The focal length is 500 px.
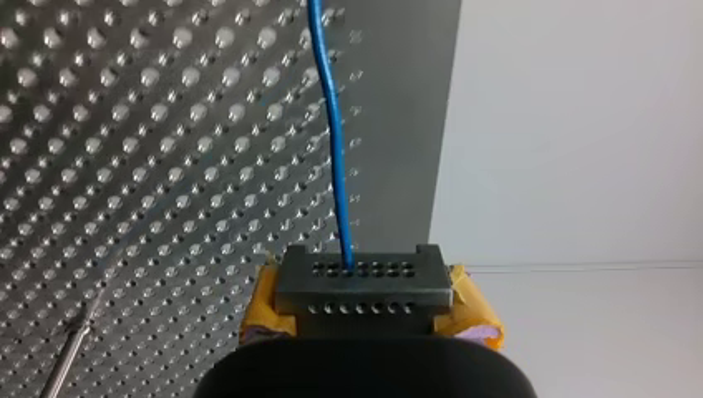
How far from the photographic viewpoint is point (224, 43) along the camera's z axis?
0.241 meters

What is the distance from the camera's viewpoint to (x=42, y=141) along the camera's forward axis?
271mm

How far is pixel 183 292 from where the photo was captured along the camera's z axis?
1.154ft

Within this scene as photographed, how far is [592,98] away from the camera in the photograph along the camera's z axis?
390mm

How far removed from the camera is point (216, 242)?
1.055 ft

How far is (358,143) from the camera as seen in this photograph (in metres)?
0.279

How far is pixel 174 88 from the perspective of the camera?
0.255 metres

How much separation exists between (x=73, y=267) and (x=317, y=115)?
0.198m

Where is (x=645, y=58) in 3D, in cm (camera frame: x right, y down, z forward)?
(21.4, -11.3, 36.7)

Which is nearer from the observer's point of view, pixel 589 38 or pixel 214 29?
pixel 214 29

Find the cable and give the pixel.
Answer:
(332, 125)

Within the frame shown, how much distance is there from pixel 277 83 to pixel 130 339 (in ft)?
0.795

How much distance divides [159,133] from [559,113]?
0.979 ft

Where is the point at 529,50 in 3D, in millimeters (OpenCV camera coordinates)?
(125, -115, 356)

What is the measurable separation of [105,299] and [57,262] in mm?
41

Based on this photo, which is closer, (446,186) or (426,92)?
(426,92)

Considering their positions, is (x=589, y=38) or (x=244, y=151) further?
(x=589, y=38)

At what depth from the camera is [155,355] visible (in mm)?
393
